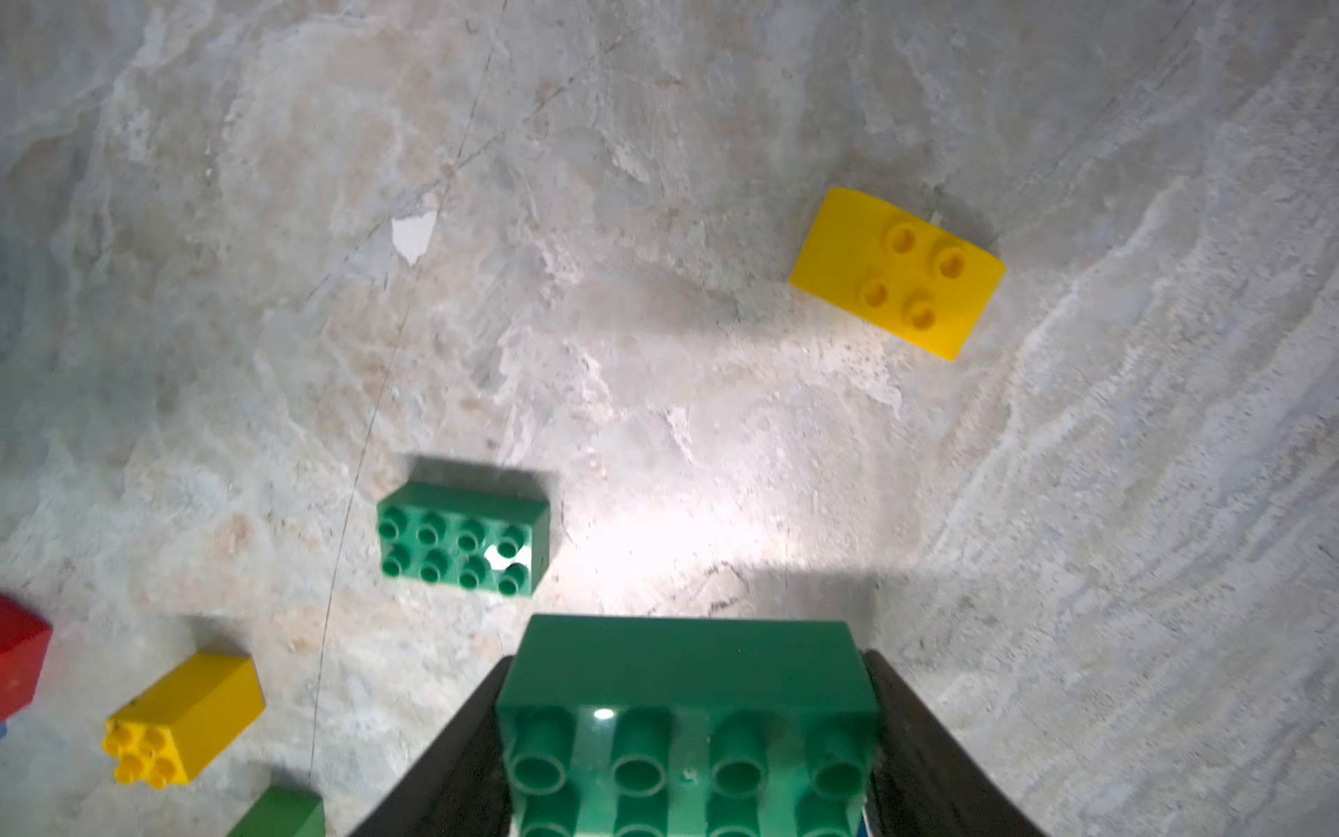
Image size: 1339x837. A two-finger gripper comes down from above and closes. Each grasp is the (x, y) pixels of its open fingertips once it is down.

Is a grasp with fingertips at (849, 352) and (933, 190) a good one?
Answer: Yes

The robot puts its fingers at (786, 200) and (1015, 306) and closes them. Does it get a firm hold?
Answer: Yes

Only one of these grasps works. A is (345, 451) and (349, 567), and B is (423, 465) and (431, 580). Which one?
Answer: B

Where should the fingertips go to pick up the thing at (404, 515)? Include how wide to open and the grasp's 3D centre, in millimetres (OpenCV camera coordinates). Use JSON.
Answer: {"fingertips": [[469, 594], [479, 462]], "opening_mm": 61, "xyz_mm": [-89, 47, 202]}

